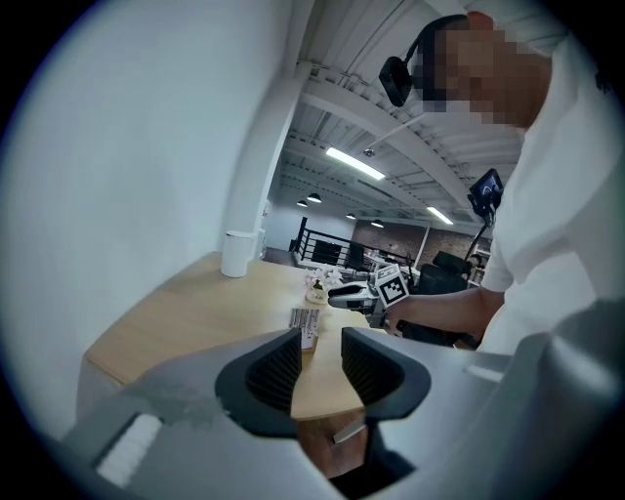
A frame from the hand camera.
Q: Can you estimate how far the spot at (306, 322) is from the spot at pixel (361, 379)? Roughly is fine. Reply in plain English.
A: A string stretched from the spot at pixel (361, 379) to the spot at (306, 322) would measure 36 cm.
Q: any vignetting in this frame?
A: Yes, the corners go dark around the round fisheye view.
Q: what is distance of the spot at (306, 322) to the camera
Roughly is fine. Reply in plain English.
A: From the lens, the spot at (306, 322) is about 41 cm away.
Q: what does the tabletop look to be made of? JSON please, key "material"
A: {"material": "wood"}
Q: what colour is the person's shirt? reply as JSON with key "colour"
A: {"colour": "white"}
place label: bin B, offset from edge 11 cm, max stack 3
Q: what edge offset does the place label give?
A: 11 cm
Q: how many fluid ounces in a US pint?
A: A US pint is 16 US fluid ounces.
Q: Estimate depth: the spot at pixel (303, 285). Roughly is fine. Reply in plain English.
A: In this image, the depth of the spot at pixel (303, 285) is roughly 89 cm.
